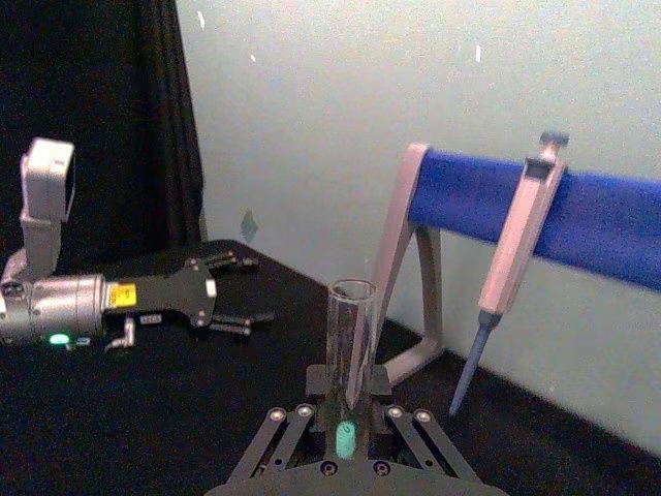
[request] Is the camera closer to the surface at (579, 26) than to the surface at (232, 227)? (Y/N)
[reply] Y.
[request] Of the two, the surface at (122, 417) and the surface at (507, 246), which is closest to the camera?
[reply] The surface at (507, 246).
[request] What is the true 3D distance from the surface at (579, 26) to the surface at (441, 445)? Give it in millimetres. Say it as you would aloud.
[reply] Three hundred ninety-nine millimetres.
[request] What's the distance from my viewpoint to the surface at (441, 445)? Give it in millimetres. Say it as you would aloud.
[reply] One hundred twenty-three millimetres.
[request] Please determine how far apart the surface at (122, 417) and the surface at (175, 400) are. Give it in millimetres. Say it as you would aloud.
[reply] Fifty-two millimetres.
